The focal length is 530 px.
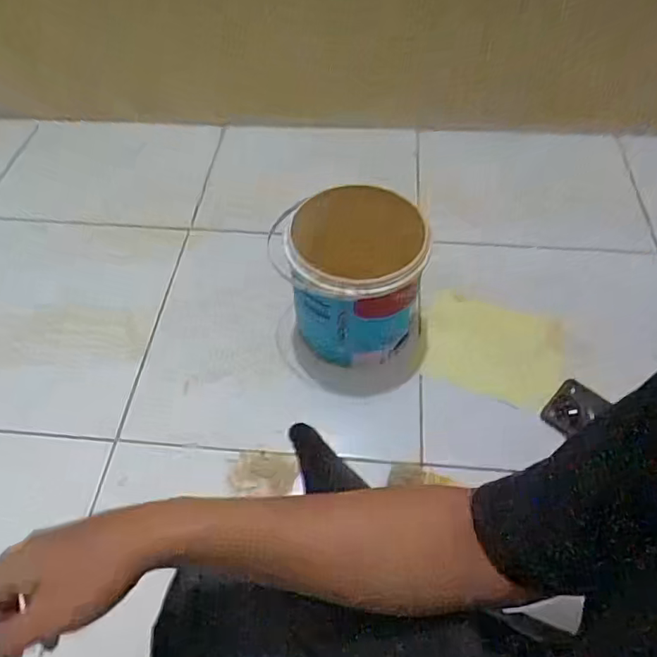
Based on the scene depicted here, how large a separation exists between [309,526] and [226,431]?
34.6 cm

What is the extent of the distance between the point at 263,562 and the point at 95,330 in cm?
56.0

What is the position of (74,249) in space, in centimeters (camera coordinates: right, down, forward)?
(-48.9, -15.1, 102.3)

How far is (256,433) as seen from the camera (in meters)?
0.716

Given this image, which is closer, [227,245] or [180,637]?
[180,637]

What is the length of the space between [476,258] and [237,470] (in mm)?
524

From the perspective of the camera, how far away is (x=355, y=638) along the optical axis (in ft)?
1.320

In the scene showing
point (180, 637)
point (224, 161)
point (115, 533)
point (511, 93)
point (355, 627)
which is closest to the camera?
point (115, 533)

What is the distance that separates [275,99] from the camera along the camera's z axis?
2.240ft

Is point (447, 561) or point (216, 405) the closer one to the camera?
point (447, 561)

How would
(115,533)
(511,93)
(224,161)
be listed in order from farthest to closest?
(224,161) → (511,93) → (115,533)

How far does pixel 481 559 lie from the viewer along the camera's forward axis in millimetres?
398

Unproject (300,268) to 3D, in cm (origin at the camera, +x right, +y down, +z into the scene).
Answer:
(-3.4, -7.3, 64.3)

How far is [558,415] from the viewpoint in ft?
2.346

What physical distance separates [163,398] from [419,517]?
44.6 cm

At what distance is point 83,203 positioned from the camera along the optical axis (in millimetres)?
935

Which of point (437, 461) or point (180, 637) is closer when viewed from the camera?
point (180, 637)

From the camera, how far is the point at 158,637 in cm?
47.0

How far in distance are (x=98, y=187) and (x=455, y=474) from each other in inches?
29.65

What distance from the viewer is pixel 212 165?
91.5 centimetres

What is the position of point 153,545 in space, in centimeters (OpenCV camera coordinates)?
(-11.8, 14.6, 35.9)

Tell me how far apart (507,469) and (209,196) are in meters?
0.656

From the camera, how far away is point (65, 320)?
2.633 feet
